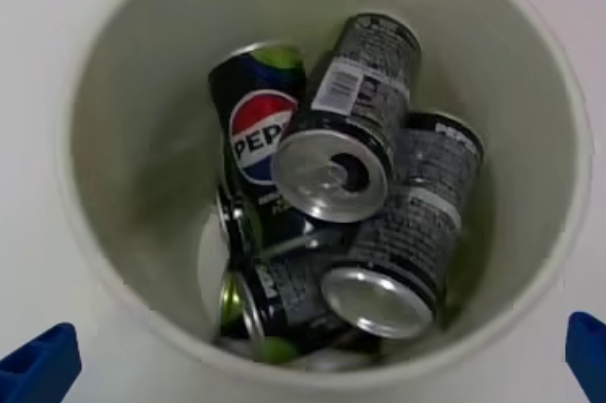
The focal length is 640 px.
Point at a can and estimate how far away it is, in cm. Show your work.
Location: (340, 148)
Edge pixels: (304, 99), (397, 133)
Apparent span = sqrt((397 - 304)^2 + (133 - 99)^2) = 99 px
Real span ≈ 4.5 cm
Depth = focal length * real span / apparent span = 640 * 4.5 / 99 = 29.1 cm
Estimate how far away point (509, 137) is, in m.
0.305
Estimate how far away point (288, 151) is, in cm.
27.7
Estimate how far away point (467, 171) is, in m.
0.308
